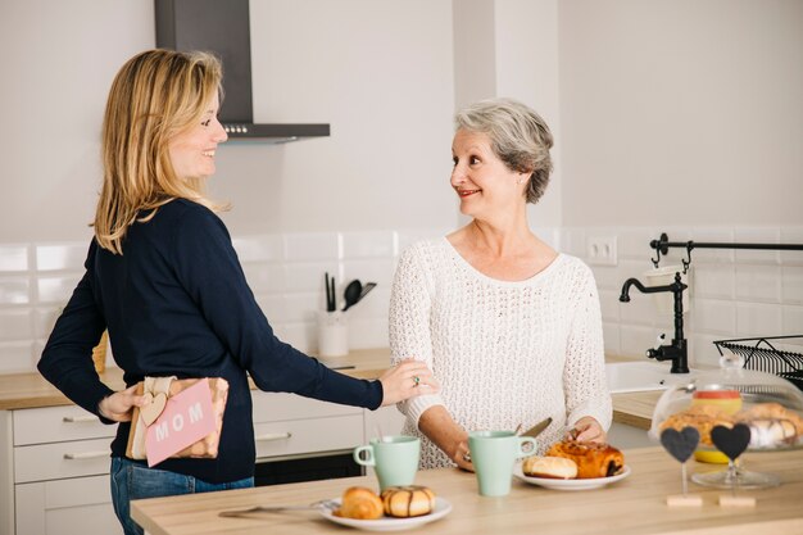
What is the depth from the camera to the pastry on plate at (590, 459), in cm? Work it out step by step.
Edge pixels: (545, 454), (624, 461)
Real size across the view: about 12.8 cm
Size in pixels = sqrt((624 - 545)^2 + (461 - 454)^2) = 79 px
Focal length: about 1150 px
Distance = focal length * real size / size in pixels = 1150 * 12.8 / 79 = 186.3 cm
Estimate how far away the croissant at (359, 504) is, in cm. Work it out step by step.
Edge pixels: (335, 511), (384, 511)
Real size across the view: about 6.9 cm
Size in pixels = 384 - 335 = 49 px
Distance = focal length * real size / size in pixels = 1150 * 6.9 / 49 = 161.9 cm
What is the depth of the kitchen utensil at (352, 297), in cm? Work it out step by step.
Edge pixels: (356, 279), (346, 311)
Real size across the view: about 12.7 cm
Size in pixels = sqrt((356 - 346)^2 + (311 - 279)^2) = 34 px
Distance = focal length * real size / size in pixels = 1150 * 12.7 / 34 = 429.6 cm
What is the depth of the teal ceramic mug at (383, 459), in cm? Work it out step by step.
Edge pixels: (353, 457), (420, 457)
Real size across the view: about 10.2 cm
Size in pixels = 420 - 353 = 67 px
Distance = focal length * real size / size in pixels = 1150 * 10.2 / 67 = 175.1 cm
